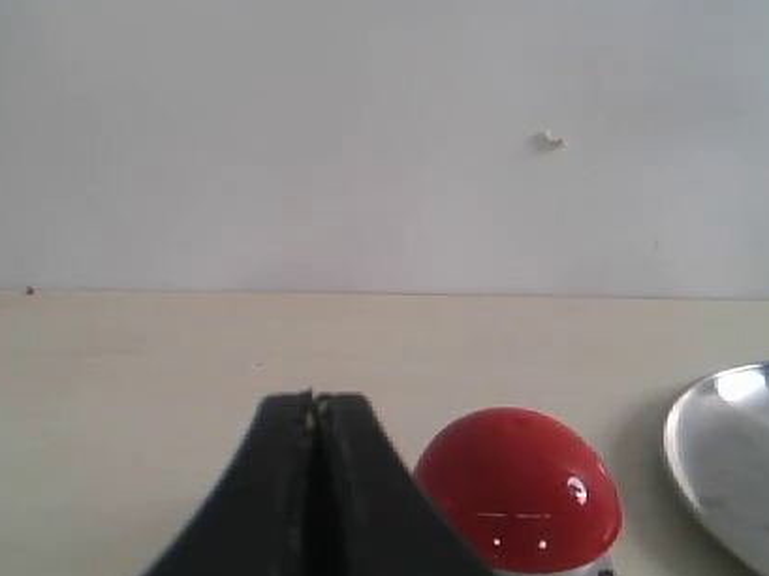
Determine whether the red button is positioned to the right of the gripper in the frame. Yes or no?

Yes

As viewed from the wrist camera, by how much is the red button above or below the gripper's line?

17.5 cm down relative to the gripper axis.

